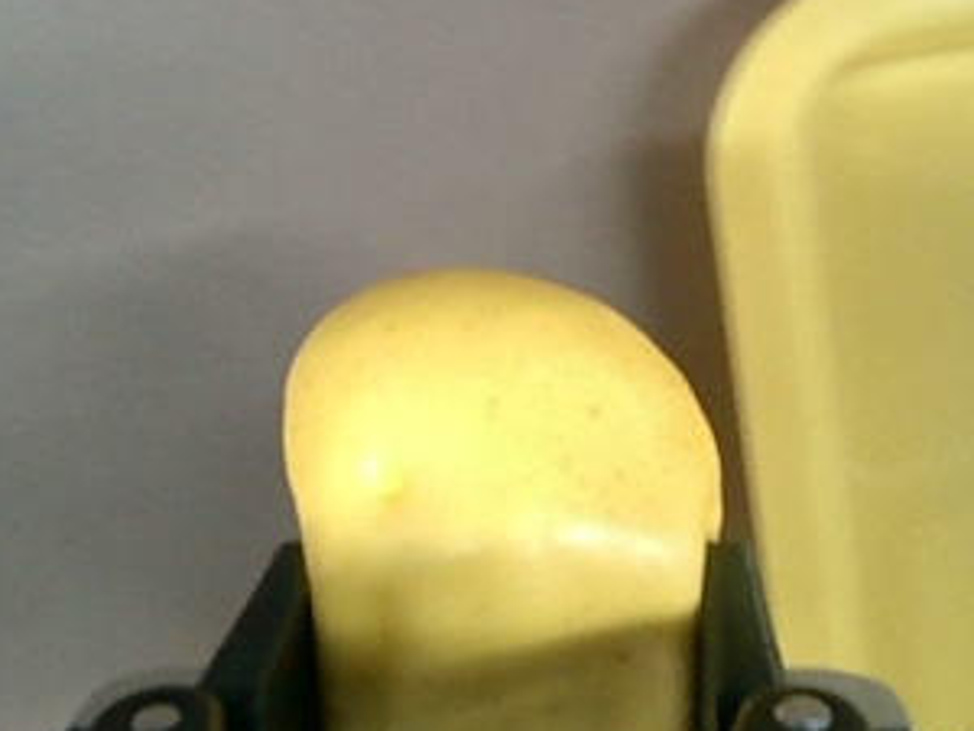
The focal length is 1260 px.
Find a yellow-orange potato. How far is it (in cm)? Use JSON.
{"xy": [501, 518], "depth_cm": 13.4}
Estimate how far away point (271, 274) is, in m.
0.24
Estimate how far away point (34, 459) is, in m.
0.24
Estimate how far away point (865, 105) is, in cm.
24.0
